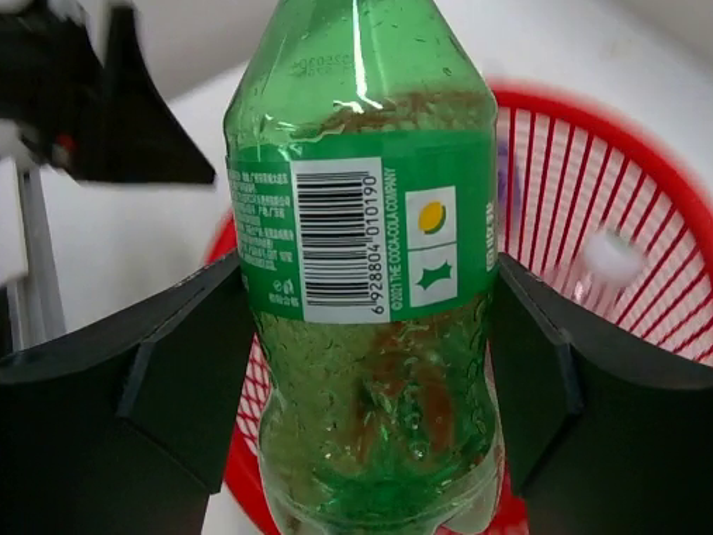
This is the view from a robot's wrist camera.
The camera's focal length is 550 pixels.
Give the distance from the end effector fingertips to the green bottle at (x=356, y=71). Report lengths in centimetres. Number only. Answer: 6.2
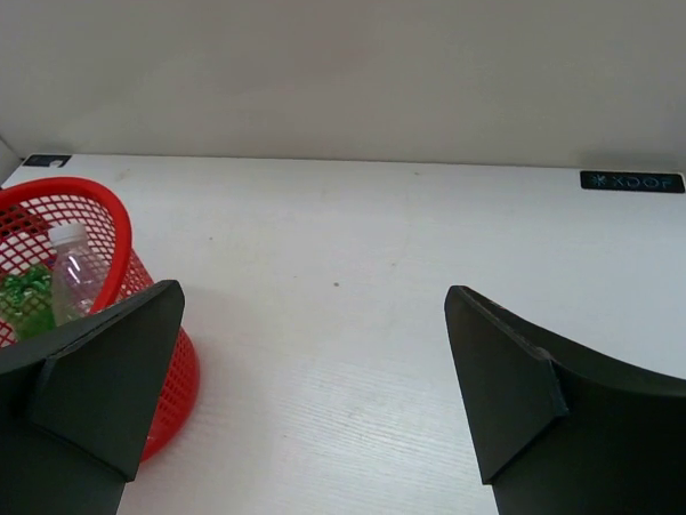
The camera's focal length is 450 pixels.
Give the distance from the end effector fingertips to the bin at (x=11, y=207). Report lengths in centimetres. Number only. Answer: 40.8
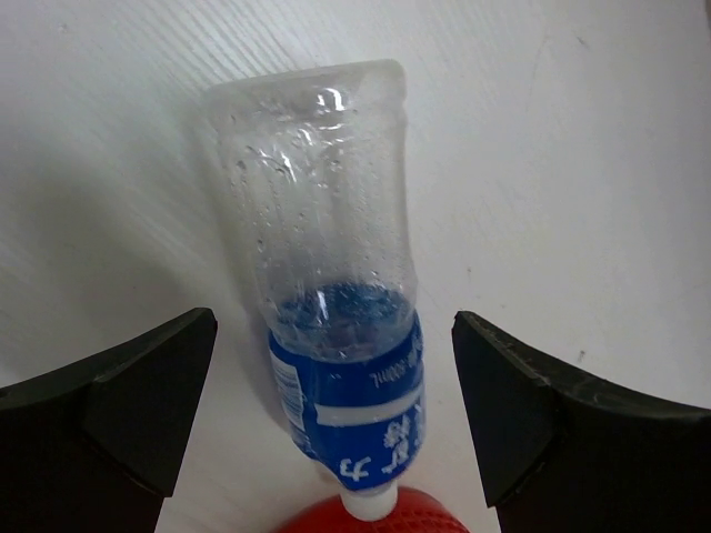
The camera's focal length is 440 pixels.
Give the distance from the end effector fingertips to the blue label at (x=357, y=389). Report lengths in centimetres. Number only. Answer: 2.9
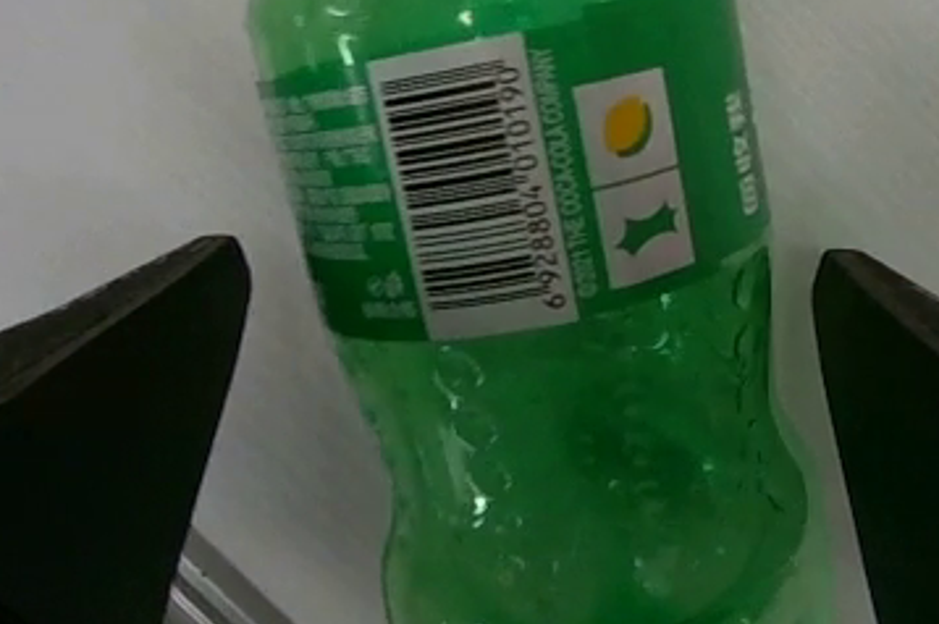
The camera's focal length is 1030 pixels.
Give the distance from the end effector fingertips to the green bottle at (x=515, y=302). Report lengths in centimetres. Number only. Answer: 3.3
